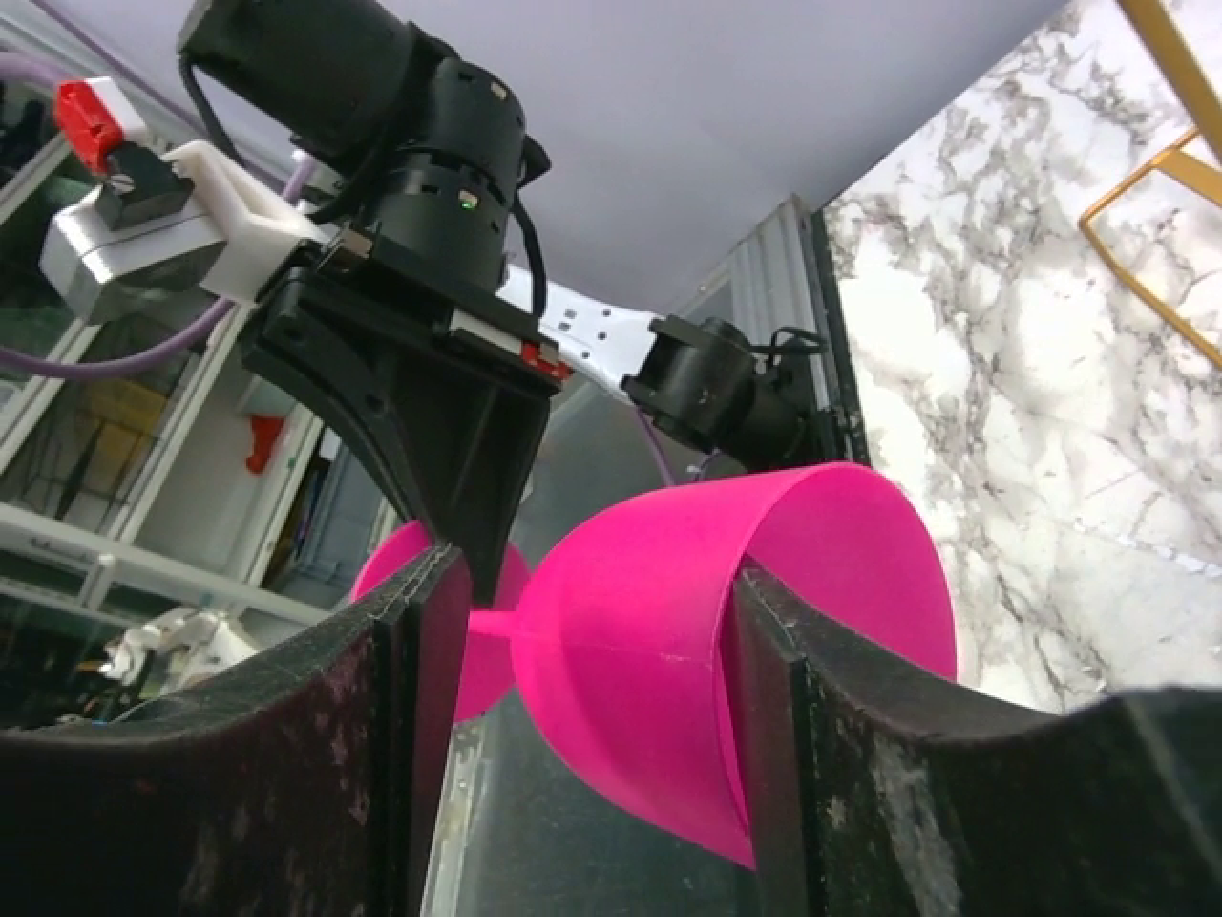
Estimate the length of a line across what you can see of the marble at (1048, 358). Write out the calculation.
Actual size ≈ 20.5 cm
Opposite edges: (862, 390), (1178, 337)
Size in the image = √((1178 − 862)² + (390 − 337)²) = 320 px
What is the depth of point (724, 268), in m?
0.819
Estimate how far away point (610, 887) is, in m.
0.568
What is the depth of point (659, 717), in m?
0.130
